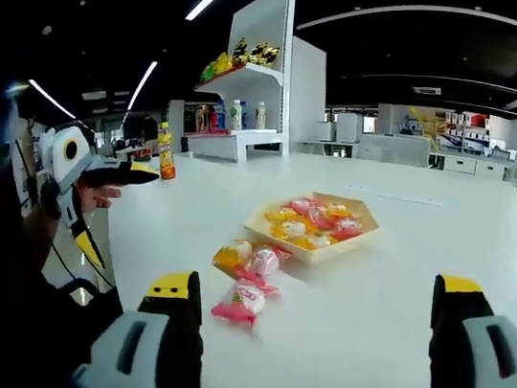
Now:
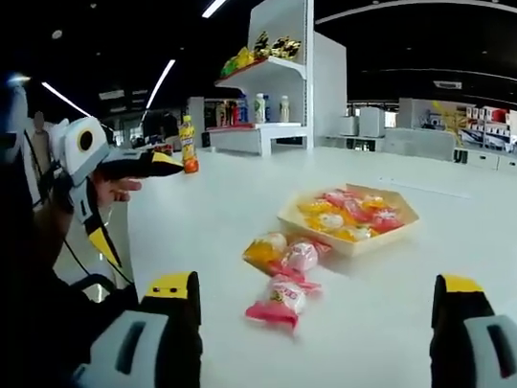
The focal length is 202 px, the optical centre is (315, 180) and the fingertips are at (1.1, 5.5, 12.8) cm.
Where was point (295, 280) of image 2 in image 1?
[256, 284]
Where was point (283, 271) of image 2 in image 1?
[247, 275]
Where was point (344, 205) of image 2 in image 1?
[308, 213]
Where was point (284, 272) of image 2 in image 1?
[248, 276]
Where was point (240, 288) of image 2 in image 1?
[209, 290]
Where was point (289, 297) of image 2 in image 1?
[249, 298]
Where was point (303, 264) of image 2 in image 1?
[264, 269]
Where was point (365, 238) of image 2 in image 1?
[324, 245]
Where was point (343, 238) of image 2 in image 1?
[302, 245]
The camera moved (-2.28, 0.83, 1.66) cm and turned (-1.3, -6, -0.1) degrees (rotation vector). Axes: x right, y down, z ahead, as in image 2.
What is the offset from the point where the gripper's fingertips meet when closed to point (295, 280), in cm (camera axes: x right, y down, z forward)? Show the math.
In image 1: (256, 284)
Lens distortion: too large to triangulate
Depth ≈ 17.7 cm
Right of the camera ≈ -1.9 cm
Down from the camera ≈ 9.7 cm
Offset = (right, down, depth) - fingertips = (-1.9, 9.7, 17.7) - (1.1, 5.5, 12.8) = (-3.0, 4.2, 4.9) cm
Between the fingers? no
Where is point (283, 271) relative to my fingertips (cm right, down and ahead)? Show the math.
In image 1: (247, 275)
Lens distortion: too large to triangulate
Depth ≈ 19.1 cm
Right of the camera ≈ -3.2 cm
Down from the camera ≈ 9.4 cm
Offset = (right, down, depth) - fingertips = (-3.2, 9.4, 19.1) - (1.1, 5.5, 12.8) = (-4.3, 3.9, 6.3) cm
Between the fingers? no
